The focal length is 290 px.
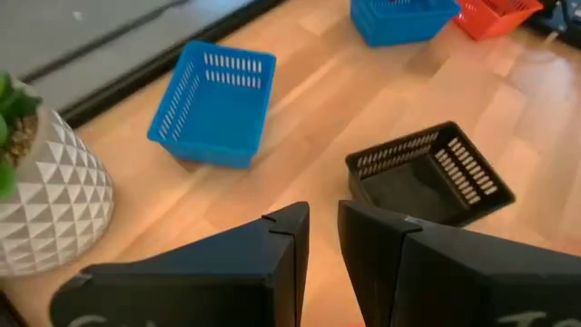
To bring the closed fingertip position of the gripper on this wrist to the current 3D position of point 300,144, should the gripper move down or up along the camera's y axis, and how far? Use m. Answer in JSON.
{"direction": "up", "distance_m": 0.046}

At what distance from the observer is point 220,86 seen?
0.402 metres

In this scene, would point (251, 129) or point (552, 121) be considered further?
point (552, 121)

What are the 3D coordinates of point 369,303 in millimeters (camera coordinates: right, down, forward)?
(19, 34, 73)

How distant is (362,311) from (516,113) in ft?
1.745

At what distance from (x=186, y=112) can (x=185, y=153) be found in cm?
8.0

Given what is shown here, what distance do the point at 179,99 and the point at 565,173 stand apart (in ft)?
1.720

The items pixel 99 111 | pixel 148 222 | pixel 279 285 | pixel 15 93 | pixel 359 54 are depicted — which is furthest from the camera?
pixel 359 54

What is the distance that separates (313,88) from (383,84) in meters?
0.115

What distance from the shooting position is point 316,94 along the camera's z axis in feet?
1.407

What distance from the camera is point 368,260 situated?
70 mm

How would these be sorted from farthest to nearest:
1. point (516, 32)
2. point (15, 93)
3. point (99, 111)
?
point (516, 32)
point (99, 111)
point (15, 93)

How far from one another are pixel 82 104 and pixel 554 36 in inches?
33.79

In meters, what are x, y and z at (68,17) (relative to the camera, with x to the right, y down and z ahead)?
(-1.083, -0.717, 1.402)

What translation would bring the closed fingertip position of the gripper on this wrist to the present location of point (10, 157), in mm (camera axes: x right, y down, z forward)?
(-185, -24, 70)

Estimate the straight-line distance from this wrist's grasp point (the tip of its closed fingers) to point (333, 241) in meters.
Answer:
0.212

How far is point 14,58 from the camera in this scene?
4.016 ft

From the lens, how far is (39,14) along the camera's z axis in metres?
1.386

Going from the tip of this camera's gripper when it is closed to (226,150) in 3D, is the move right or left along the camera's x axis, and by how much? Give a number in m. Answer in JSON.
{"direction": "left", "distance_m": 0.075}

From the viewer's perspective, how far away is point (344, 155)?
374 mm

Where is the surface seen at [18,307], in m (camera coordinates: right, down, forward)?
(-0.225, 0.116, 0.240)

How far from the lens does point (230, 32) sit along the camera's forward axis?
0.482 meters

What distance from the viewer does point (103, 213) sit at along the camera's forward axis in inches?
10.82

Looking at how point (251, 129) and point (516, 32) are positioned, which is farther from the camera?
point (516, 32)

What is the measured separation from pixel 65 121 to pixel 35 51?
1.338 metres

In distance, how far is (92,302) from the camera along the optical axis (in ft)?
0.115

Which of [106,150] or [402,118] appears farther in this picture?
[402,118]
